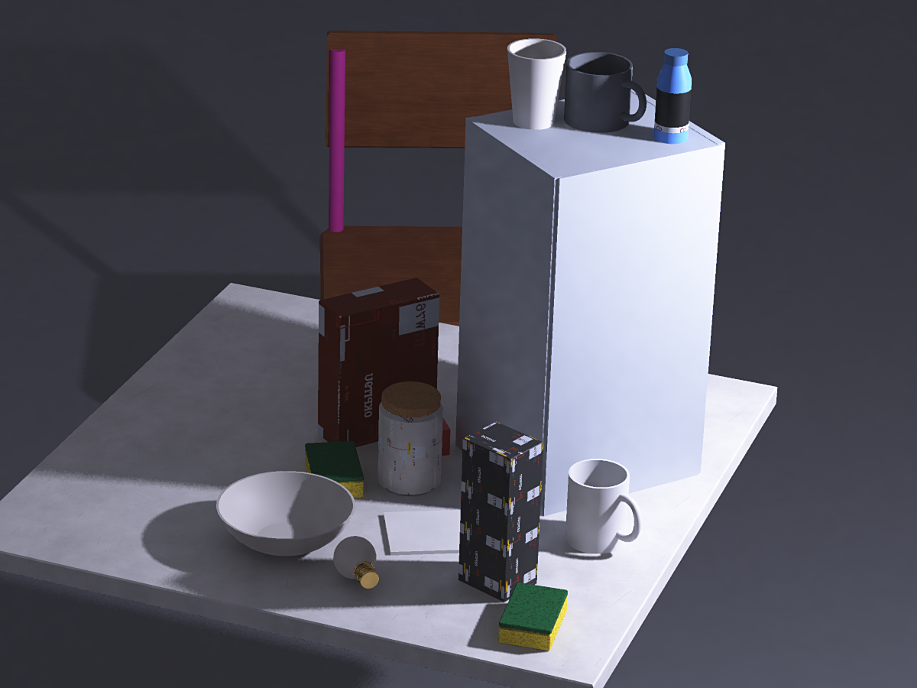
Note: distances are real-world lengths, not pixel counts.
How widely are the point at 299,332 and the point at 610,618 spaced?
882 millimetres

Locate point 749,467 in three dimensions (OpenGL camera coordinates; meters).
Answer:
(0.563, -0.239, -5.746)

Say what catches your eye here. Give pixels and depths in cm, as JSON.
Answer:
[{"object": "mug", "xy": [599, 507], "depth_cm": 379.3}, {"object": "tile", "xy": [422, 532], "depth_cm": 385.0}]

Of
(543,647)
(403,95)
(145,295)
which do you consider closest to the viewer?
(543,647)

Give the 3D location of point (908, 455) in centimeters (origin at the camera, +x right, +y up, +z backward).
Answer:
(88.2, -21.8, -580.9)

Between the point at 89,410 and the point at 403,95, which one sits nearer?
the point at 403,95

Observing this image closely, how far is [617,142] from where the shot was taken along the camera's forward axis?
380.1cm

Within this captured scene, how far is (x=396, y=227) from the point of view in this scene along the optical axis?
5592 millimetres

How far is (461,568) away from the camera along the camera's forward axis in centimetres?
374.4

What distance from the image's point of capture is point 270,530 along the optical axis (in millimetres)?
3847

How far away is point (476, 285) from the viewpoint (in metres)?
3.928

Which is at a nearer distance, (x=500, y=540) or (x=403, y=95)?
(x=500, y=540)

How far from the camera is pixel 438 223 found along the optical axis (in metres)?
6.733

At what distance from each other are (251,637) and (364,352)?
1.268 m

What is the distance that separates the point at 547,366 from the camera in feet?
12.499

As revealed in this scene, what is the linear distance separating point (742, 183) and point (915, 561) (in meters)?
1.735

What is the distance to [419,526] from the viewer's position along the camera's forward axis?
3864mm
